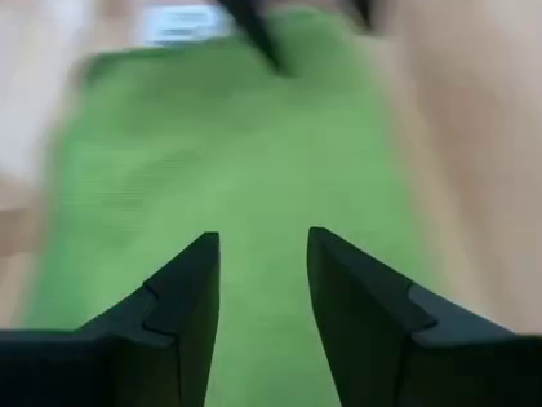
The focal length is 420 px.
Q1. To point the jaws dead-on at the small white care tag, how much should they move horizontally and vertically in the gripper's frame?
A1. 4.5 cm left, then 5.6 cm up

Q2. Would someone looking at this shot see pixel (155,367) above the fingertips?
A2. no

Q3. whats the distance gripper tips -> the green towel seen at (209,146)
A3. 11.6 cm

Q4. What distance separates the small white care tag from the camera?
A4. 25.0 cm

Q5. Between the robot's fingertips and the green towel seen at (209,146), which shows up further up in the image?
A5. the green towel seen at (209,146)

